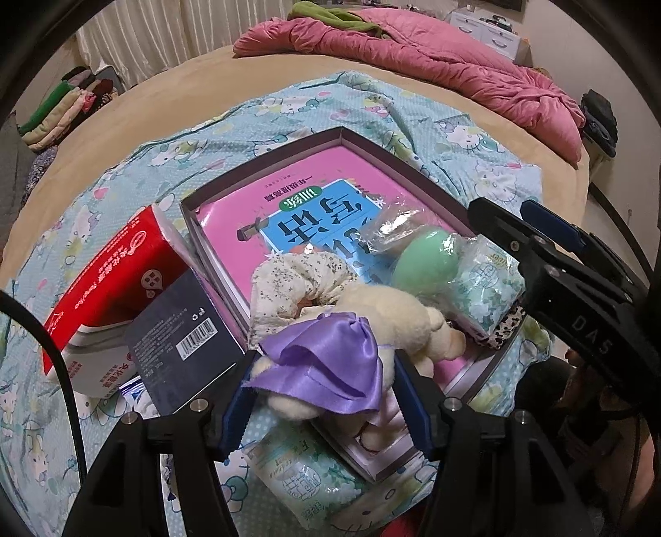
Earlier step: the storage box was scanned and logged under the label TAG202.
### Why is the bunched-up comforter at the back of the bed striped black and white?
It isn't striped; the comforter at the back is plain pink.

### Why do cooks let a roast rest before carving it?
So it keeps its juices

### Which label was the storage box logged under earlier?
The storage box was logged under TAG202.

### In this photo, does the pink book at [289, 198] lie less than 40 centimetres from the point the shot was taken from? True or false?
True

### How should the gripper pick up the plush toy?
Squeeze its soft body gently

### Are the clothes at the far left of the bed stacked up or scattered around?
They are folded and stacked in a pile.

